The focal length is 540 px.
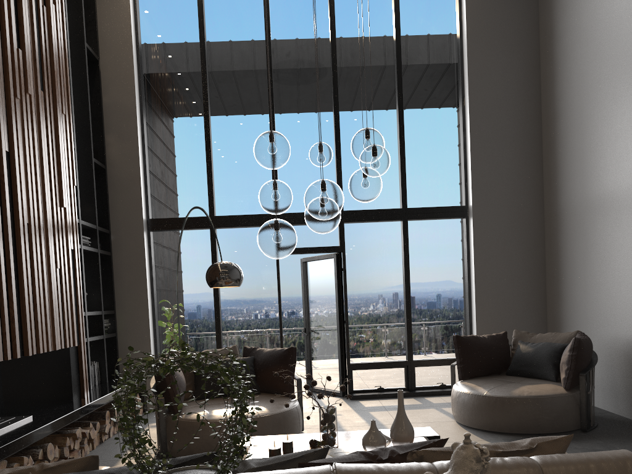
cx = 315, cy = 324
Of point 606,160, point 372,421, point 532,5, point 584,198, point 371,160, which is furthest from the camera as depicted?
point 532,5

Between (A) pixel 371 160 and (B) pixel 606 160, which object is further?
(B) pixel 606 160

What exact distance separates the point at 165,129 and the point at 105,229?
5.21 ft

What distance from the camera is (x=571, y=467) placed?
66.4 inches

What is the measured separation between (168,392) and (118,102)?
13.8 feet

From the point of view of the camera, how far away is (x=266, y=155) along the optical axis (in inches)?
133

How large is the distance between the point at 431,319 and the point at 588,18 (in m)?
3.85

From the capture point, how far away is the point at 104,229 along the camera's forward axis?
6734 mm

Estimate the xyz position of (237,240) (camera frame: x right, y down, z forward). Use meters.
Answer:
(-1.05, -1.14, 7.27)

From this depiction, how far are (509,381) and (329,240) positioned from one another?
3.04m

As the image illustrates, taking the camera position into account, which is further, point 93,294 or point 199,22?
point 199,22

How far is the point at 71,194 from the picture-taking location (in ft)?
17.6

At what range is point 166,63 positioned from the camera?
714 centimetres

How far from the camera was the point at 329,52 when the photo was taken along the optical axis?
721 centimetres

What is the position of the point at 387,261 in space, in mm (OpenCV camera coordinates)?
(970, -857, 7352)

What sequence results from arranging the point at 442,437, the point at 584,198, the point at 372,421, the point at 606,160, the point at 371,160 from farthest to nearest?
the point at 584,198 > the point at 606,160 > the point at 442,437 > the point at 372,421 > the point at 371,160

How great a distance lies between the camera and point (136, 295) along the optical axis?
7.00 m

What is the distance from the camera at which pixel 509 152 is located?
7.07 metres

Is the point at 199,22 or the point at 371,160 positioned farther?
the point at 199,22

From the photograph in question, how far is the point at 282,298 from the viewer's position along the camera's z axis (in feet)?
80.9

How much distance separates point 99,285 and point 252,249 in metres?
2.00

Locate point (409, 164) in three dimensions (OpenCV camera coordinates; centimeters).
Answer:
(126, -217, 730)

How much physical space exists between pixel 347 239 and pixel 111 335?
3.31 metres
